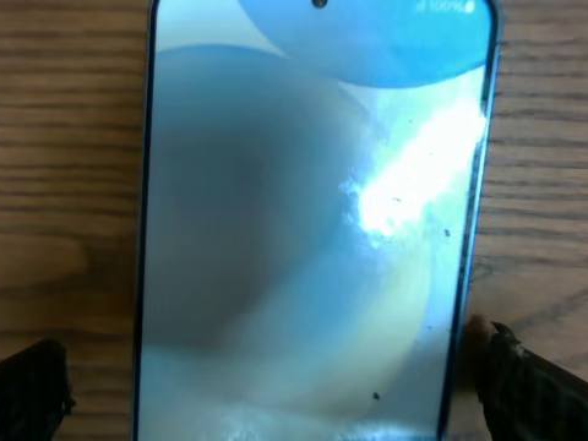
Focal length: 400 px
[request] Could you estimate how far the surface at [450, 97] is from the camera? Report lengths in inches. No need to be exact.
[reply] roughly 3 inches
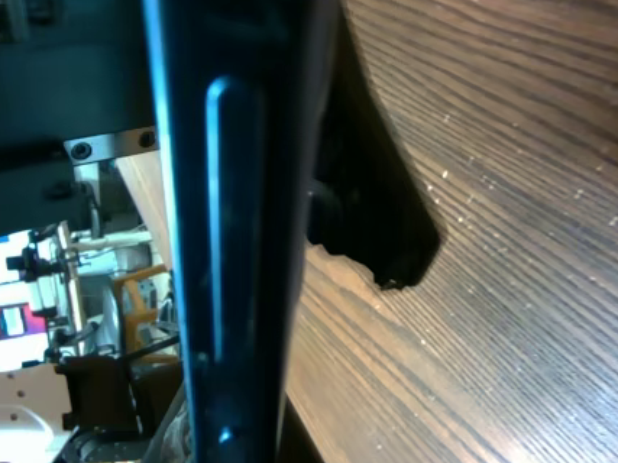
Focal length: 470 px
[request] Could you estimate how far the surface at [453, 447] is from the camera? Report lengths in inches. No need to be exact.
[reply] roughly 9 inches
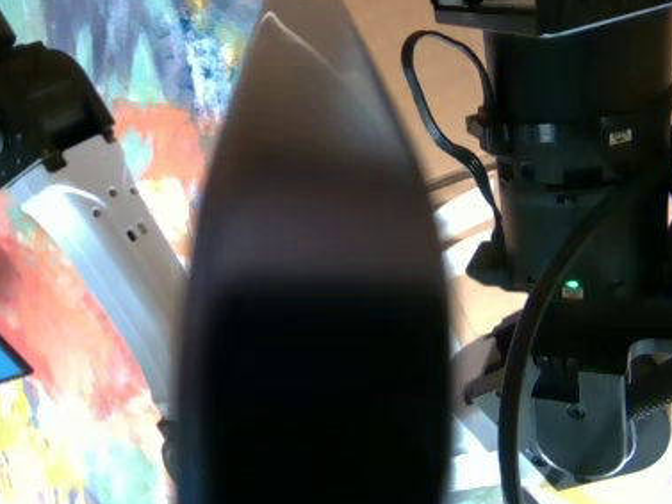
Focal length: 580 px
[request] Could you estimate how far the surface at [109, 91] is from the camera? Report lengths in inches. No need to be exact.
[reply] roughly 40 inches
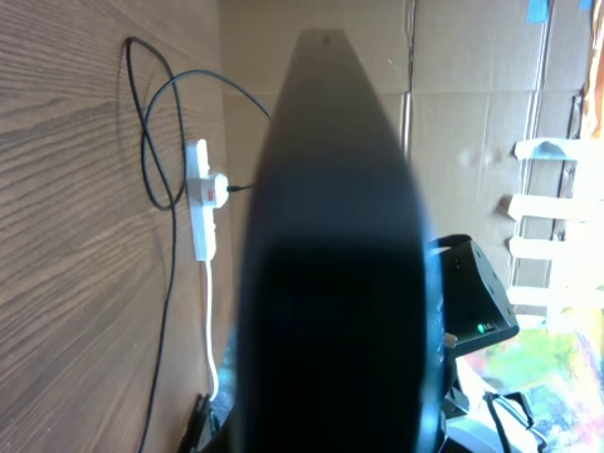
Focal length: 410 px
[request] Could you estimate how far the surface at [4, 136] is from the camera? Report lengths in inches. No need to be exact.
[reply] roughly 10 inches
